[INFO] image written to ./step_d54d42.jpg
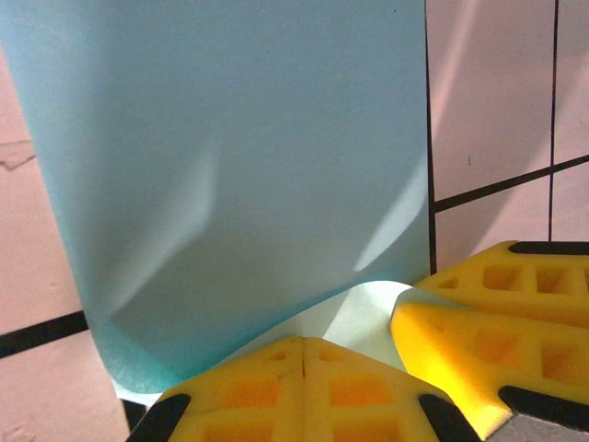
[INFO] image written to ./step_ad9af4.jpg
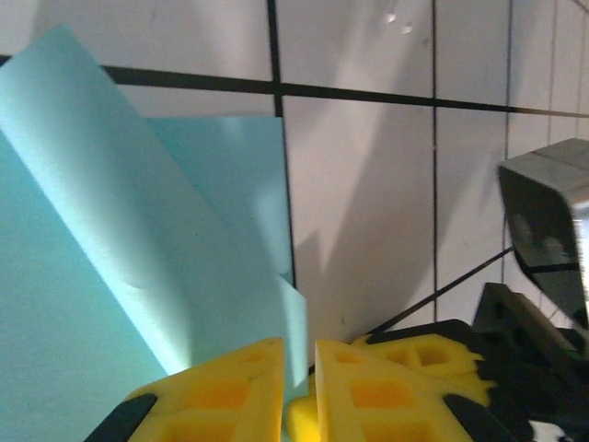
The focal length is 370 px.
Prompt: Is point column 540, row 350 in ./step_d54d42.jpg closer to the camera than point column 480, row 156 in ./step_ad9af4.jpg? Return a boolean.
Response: true

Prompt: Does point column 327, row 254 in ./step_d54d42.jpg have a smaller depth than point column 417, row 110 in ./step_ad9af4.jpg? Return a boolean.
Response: true

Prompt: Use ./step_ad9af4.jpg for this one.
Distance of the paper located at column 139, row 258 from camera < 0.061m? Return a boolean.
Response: false

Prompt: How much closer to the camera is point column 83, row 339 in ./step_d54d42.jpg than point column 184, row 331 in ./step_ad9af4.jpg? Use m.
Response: 0.028m

